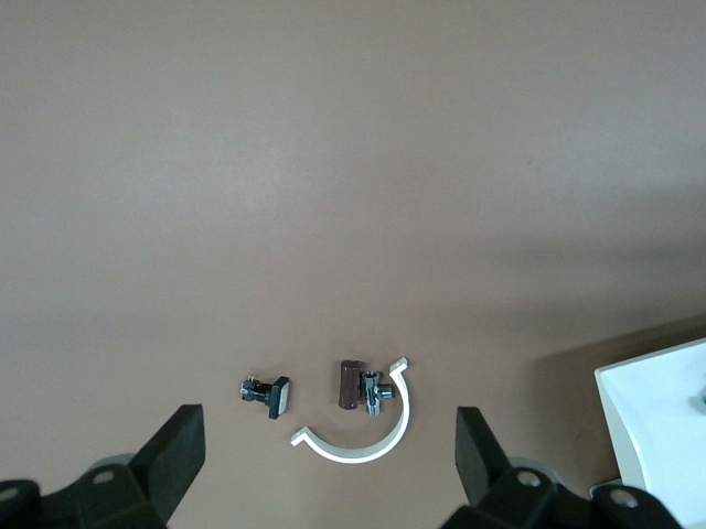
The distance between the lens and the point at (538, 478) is 104 mm.
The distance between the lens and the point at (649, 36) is 518 mm.
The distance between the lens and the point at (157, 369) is 613 mm.
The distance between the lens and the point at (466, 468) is 138 mm.
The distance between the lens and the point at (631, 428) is 519 mm.
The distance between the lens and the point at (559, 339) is 578 mm.
